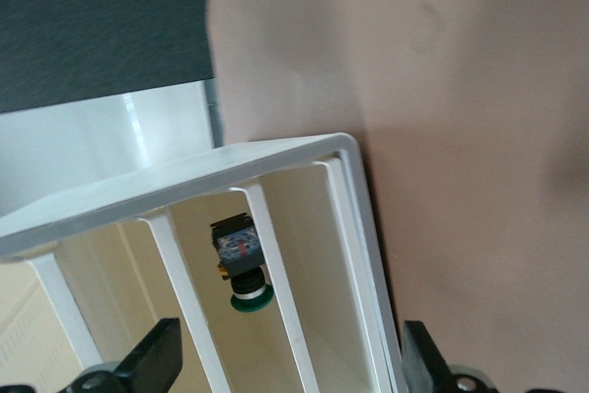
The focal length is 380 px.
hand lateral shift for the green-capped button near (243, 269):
left 49 mm
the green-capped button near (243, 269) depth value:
311 mm
